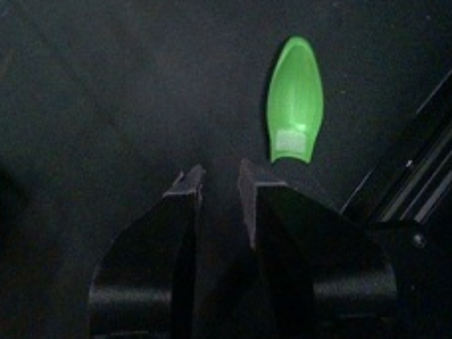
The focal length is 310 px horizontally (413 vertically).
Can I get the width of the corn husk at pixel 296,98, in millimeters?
Around 34 mm
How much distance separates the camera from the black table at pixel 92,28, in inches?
Around 7.0 in
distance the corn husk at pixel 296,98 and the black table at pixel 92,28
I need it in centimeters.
Around 12.2 cm
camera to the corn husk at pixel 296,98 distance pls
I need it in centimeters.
Around 18.3 cm
